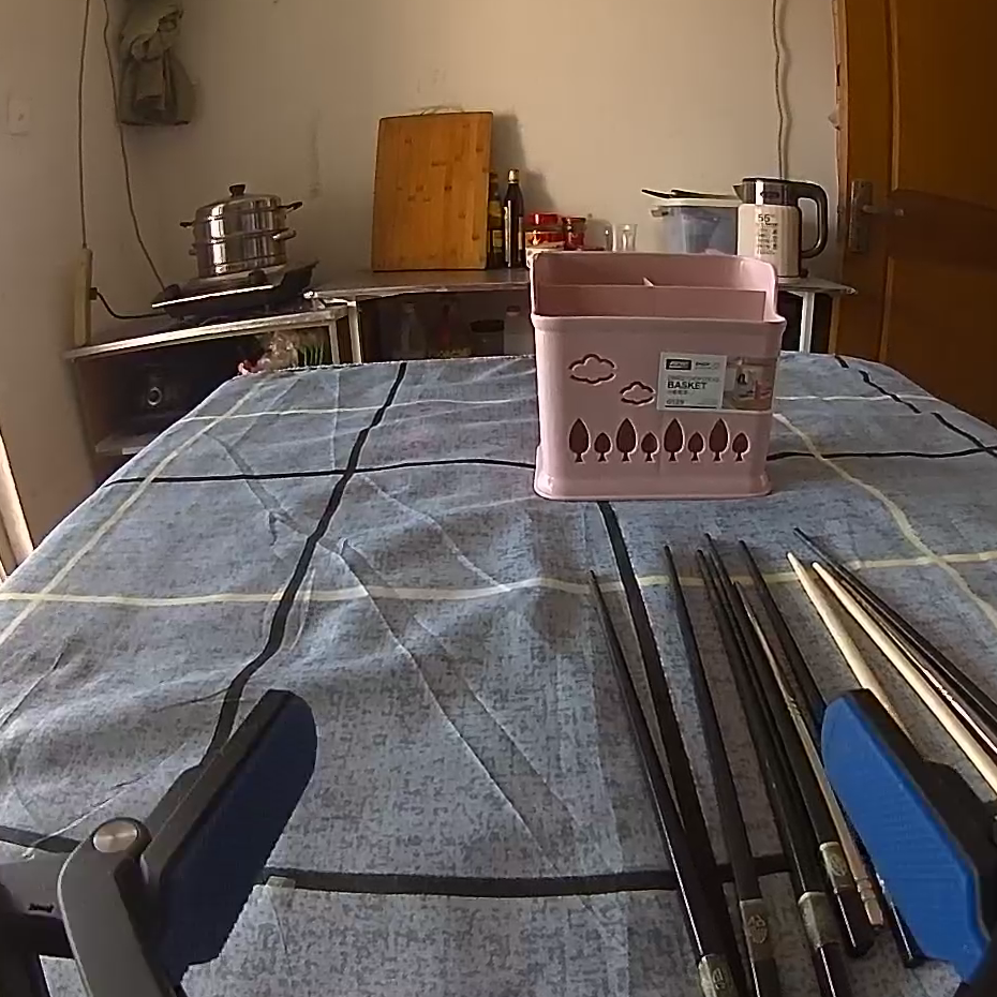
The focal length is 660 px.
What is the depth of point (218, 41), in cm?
132.1
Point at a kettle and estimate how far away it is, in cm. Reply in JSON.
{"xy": [772, 237], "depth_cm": 130.8}
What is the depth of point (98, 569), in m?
0.311
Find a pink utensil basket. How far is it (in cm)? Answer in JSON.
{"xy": [659, 353], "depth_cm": 36.4}
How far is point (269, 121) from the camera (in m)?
1.467
